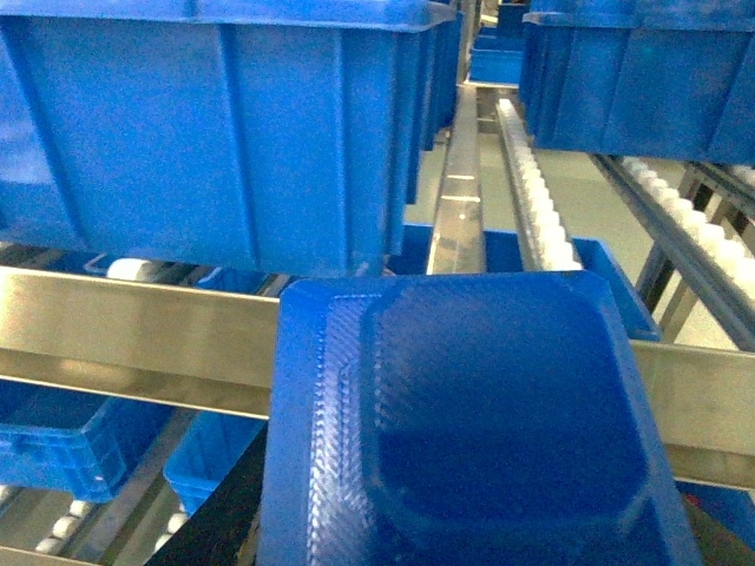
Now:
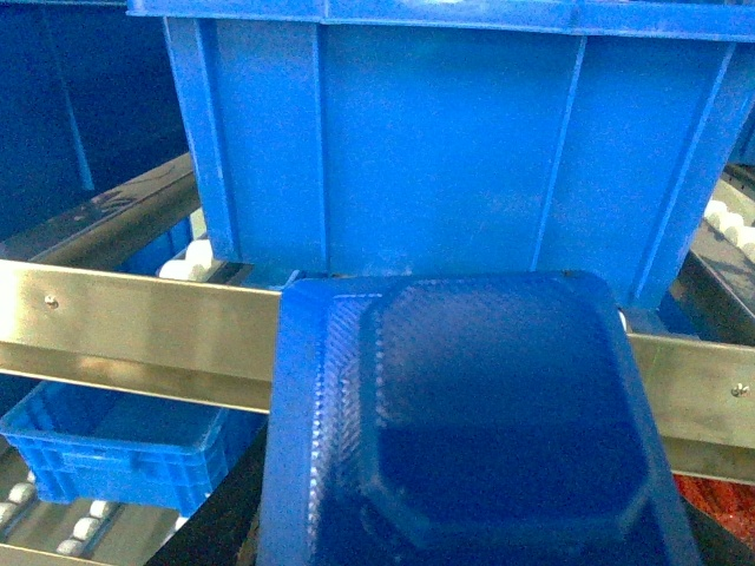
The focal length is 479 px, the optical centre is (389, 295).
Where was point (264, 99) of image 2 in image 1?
out of view
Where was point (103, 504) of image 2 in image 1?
[3, 488]
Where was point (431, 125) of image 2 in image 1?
[124, 109]
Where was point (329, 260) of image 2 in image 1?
[88, 238]
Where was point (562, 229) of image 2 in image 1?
[267, 207]
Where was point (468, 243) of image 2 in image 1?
[191, 221]
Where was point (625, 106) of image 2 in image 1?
[281, 90]
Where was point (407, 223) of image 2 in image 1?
[136, 202]
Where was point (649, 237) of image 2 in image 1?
[344, 214]
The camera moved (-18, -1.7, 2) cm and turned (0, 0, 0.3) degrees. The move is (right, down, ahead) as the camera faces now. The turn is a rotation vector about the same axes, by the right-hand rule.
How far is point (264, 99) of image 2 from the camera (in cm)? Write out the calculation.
In image 1: out of view, so can't triangulate
Depth by eye ≈ 27.3 cm
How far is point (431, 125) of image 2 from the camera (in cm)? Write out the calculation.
In image 1: (124, 109)
Lens distortion: small
Without the rotation = (124, 109) rotated by (0, 0, -0.3) degrees = (123, 110)
Disparity in x = 123 - 431 = -308 px
Pixels from centre = 123 - 389 = -266 px
Depth = (focal length * move right - pixels from centre * move ahead) / disparity = (479 * (-18) - (-266) * 2) / (-308) = (-8622 - (-532)) / (-308) = -8090 / (-308) = 26.3 cm
